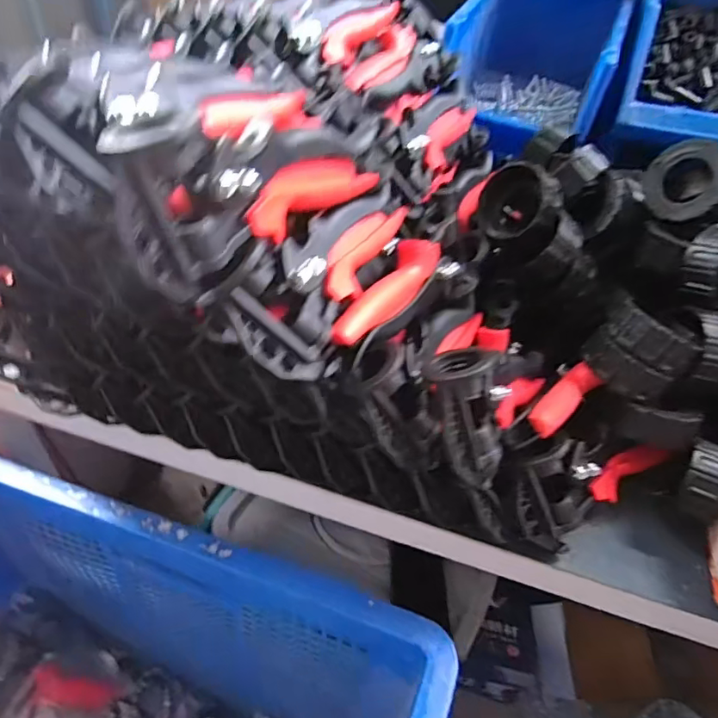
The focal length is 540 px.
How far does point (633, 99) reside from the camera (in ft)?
2.05

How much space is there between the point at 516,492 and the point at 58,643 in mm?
668

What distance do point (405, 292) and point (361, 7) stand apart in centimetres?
30.0

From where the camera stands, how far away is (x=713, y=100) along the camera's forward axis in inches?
24.95

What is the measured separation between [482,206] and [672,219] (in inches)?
6.44

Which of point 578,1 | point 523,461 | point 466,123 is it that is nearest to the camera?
point 523,461

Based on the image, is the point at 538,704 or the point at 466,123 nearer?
the point at 466,123

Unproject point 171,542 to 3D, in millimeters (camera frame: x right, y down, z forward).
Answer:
(-176, 172, 492)

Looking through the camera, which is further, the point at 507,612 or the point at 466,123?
the point at 507,612

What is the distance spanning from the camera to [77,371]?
0.44 meters

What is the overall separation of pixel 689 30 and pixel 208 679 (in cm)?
109.1

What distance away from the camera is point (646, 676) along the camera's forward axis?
791 mm

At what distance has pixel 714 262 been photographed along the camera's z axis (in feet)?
1.36

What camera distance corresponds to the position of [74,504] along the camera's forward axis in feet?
1.65

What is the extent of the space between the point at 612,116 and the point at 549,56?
28.4cm

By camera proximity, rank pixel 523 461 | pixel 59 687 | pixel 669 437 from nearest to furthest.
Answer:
pixel 523 461, pixel 669 437, pixel 59 687

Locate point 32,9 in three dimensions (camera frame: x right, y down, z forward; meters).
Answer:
(-0.762, -0.810, 1.225)

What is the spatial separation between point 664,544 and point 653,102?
47.7 cm

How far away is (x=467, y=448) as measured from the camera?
33.9 centimetres

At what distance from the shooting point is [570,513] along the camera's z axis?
41.2 cm

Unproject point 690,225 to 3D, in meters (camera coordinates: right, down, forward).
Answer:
(0.285, -0.114, 0.481)

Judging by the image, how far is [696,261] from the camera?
428 millimetres

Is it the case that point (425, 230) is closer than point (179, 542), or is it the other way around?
point (425, 230)
